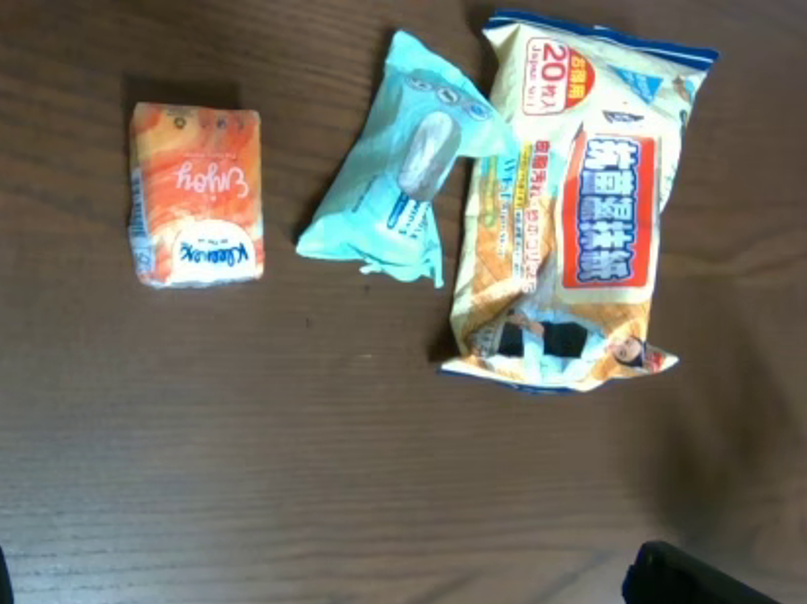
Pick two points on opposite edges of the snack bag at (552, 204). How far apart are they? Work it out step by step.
Real size ≈ 9.3 cm
Opposite edges: (470, 194), (657, 218)
Size in pixels = √((657 − 470)² + (218 − 194)²) = 189 px
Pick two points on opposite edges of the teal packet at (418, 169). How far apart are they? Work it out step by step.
Real size ≈ 11.4 cm
Opposite edges: (371, 272), (463, 75)
Size in pixels = √((463 − 371)² + (272 − 75)²) = 217 px
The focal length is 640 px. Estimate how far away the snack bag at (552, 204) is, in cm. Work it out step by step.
Distance = focal length × real size ÷ size in pixels = 640 × 9.3 ÷ 189 = 31.5 cm
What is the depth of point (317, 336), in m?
0.33
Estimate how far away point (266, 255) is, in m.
0.31
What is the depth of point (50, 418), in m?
0.28
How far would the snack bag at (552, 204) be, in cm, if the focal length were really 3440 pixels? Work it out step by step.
Distance = focal length × real size ÷ size in pixels = 3440 × 9.3 ÷ 189 = 169.3 cm
